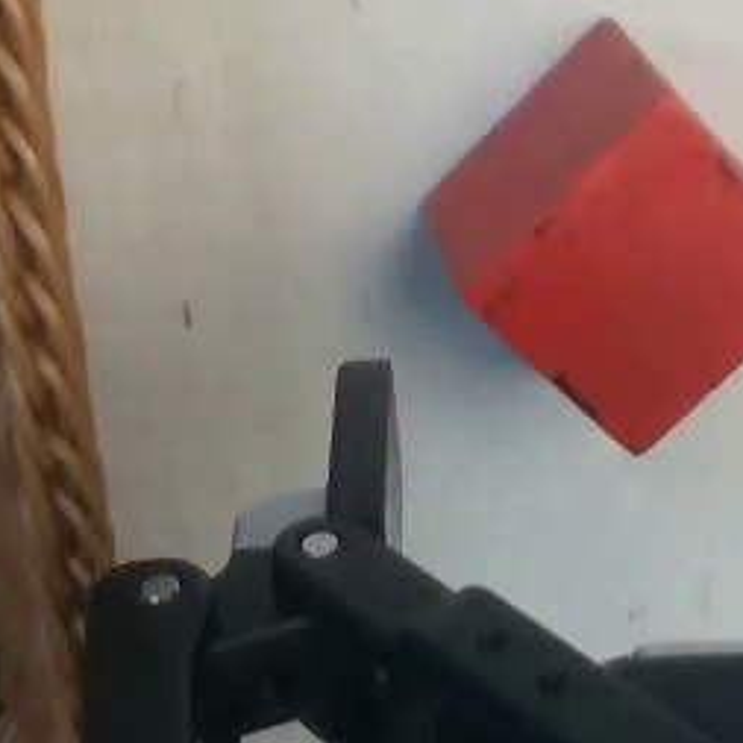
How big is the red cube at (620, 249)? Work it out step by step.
True size ~ 6.5 cm
Endpoints: (503, 121), (731, 371)
Size in pixels = sqrt((731 - 503)**2 + (371 - 121)**2) = 338 px
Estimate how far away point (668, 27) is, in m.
0.339
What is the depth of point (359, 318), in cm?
35.9
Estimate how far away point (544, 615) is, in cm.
40.6
